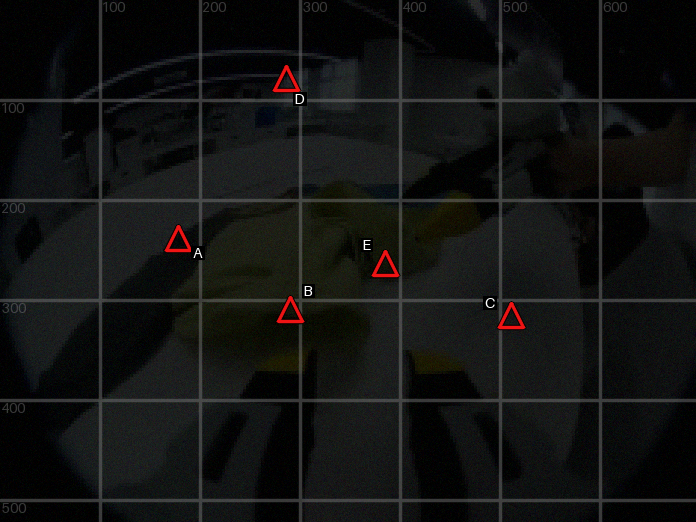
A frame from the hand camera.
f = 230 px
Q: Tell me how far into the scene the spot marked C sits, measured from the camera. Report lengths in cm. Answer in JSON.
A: {"result_cm": 18}
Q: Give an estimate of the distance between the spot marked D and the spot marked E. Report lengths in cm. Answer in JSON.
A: {"result_cm": 758}
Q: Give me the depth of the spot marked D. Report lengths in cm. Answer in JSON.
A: {"result_cm": 513}
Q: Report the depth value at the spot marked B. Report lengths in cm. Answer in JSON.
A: {"result_cm": 14}
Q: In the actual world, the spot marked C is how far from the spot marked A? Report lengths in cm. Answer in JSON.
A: {"result_cm": 39}
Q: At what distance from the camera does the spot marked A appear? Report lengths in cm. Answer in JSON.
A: {"result_cm": 23}
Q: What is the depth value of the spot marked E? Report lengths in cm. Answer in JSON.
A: {"result_cm": 21}
